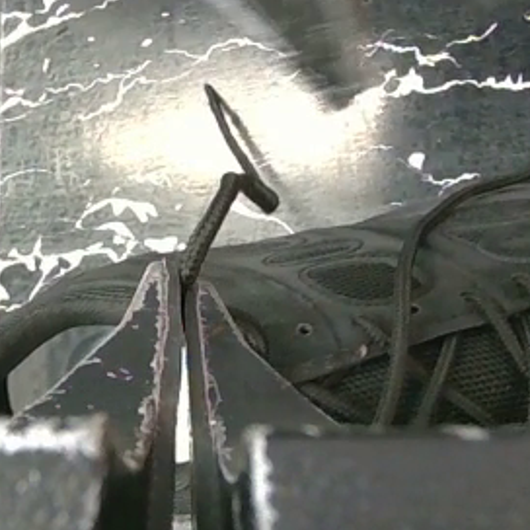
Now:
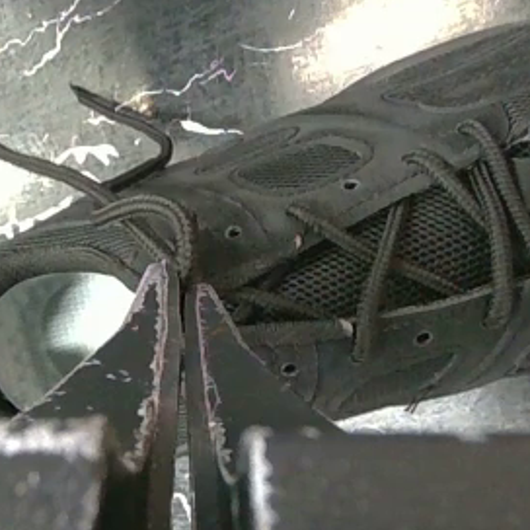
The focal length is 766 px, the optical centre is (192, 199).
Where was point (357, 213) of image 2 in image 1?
[417, 336]
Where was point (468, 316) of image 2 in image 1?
hidden
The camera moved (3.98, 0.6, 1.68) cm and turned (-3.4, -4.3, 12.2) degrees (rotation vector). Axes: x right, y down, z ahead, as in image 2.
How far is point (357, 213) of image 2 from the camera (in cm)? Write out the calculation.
In image 1: (417, 336)
Lens distortion: small
With the camera's turn undone = (417, 336) rotated by (3.4, 4.3, -12.2) degrees = (499, 235)
Disparity in x = 499 - 357 = 142 px
Pixels from centre = 499 - 192 = 307 px
Depth = (focal length * move right - pixels from centre * move ahead) / disparity = (766 * 3.98 - 307 * 1.68) / 142 = (3048.68 - 515.76) / 142 = 2532.92 / 142 = 17.8 cm
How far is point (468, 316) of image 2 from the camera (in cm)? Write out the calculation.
In image 1: hidden, so can't triangulate
Depth by eye: about 16.9 cm
